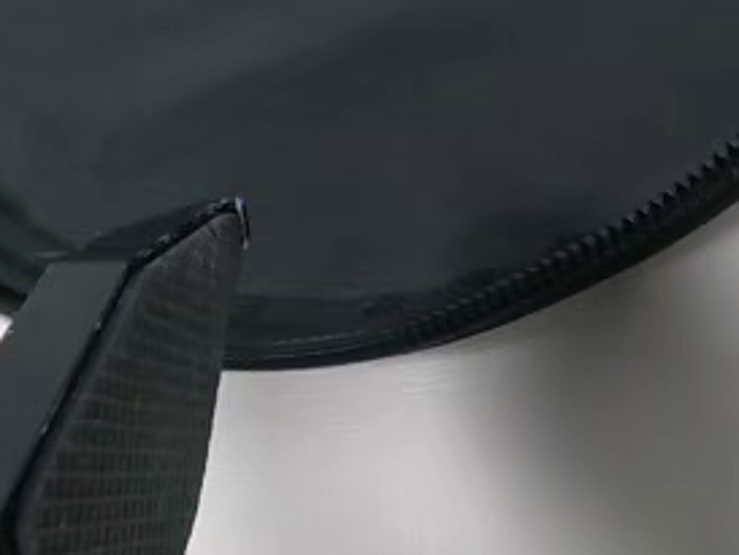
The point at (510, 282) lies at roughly 123 mm from the camera.
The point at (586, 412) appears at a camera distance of 116 mm.
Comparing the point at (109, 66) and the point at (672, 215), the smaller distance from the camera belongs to the point at (672, 215).
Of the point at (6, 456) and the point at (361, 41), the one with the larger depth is the point at (361, 41).
